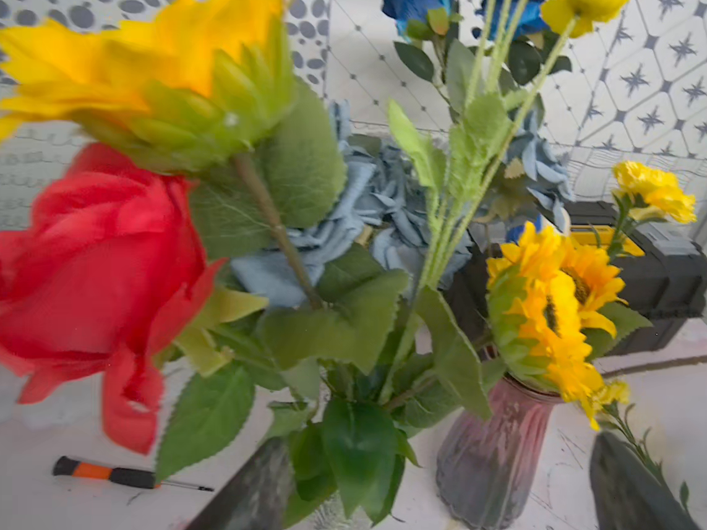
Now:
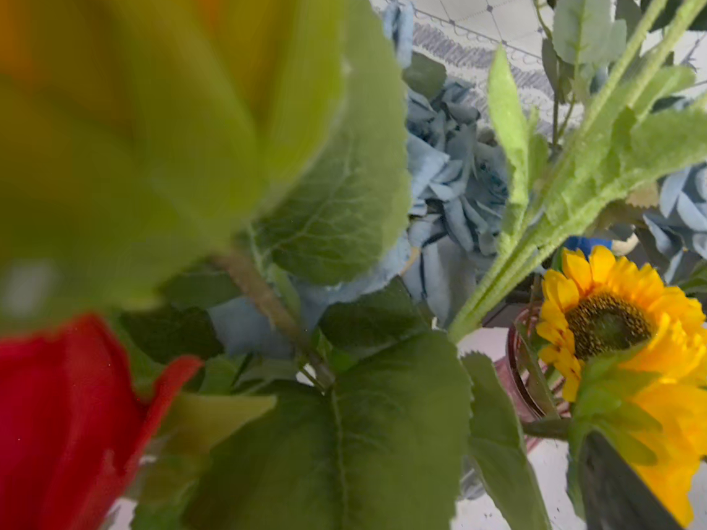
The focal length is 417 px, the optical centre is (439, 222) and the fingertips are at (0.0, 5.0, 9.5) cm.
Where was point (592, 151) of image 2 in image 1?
[456, 138]
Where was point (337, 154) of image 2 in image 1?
[301, 149]
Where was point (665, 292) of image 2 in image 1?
[576, 250]
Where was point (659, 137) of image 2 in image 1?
[477, 111]
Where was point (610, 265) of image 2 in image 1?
[537, 246]
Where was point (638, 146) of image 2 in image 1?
[471, 122]
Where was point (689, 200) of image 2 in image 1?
[544, 164]
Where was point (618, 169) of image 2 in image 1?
[473, 144]
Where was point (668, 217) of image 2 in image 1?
[538, 180]
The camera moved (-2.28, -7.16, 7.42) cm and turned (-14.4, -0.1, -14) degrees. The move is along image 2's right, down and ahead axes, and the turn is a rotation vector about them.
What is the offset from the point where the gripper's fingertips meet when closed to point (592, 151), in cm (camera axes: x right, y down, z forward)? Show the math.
Same point in image 1: (456, 138)
Lens distortion: small
Without the rotation = (456, 138) rotated by (14.4, 0.1, 14) degrees = (493, 29)
Shift in y = 29 − 151 = -122 px
Pixels from centre = 29 − 222 = -193 px
Depth = (focal length × move down − pixels from centre × move ahead) ÷ shift = (417 × (-7.16) − (-193) × 7.42) ÷ (-122) = (-2985.72 − (-1432.06)) ÷ (-122) = -1553.66 ÷ (-122) = 12.7 cm
Right of the camera ≈ 4.7 cm
Down from the camera ≈ -2.0 cm
Offset = (right, down, depth) − fingertips = (4.7, -2.0, 12.7) − (0.0, 5.0, 9.5) = (4.7, -7.0, 3.2) cm
Between the fingers? no
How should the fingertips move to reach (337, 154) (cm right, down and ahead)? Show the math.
Same point in image 1: (301, 149)
Lens distortion: small
Without the rotation = (301, 149) rotated by (14.4, 0.1, 14) degrees = (326, -1)
Shift in y = -1 − 154 = -155 px
Pixels from centre = -1 − 222 = -223 px
Depth = (focal length × move down − pixels from centre × move ahead) ÷ shift = (417 × (-7.16) − (-223) × 7.42) ÷ (-155) = (-2985.72 − (-1654.66)) ÷ (-155) = -1331.06 ÷ (-155) = 8.6 cm
Right of the camera = (x − centre x) × depth ÷ focal length = (337 − 439) × 8.6 ÷ 417 = -2.1 cm
Down from the camera = (y − centre y) × depth ÷ focal length = (154 − 222) × 8.6 ÷ 417 = -1.4 cm
Offset = (right, down, depth) − fingertips = (-2.1, -1.4, 8.6) − (0.0, 5.0, 9.5) = (-2.1, -6.4, -0.9) cm
Between the fingers? no
